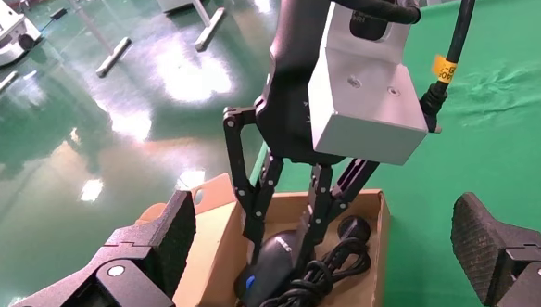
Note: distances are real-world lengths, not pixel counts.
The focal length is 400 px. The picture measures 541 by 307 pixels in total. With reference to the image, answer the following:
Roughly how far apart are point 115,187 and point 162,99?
27.43 inches

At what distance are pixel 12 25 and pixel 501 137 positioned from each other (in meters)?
5.41

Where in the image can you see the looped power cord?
(318, 276)

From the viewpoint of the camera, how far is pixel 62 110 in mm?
3087

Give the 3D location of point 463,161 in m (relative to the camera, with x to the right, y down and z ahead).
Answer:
(0.230, 0.010, 0.464)

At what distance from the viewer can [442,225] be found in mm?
419

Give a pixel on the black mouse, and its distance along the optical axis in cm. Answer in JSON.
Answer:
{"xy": [272, 267], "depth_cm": 42.7}

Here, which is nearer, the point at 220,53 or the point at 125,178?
the point at 125,178

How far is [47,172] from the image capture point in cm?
252.1

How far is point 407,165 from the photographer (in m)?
0.49

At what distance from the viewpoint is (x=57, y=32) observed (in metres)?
4.67

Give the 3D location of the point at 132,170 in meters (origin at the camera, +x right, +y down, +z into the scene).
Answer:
(-0.720, 0.091, 2.164)

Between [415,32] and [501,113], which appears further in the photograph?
[415,32]

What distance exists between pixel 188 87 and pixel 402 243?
7.484 feet

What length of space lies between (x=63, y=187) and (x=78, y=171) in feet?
0.41

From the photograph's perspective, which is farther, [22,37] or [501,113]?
[22,37]

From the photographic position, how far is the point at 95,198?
6.946 ft

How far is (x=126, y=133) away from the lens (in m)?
2.46

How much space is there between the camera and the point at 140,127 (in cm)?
244.4
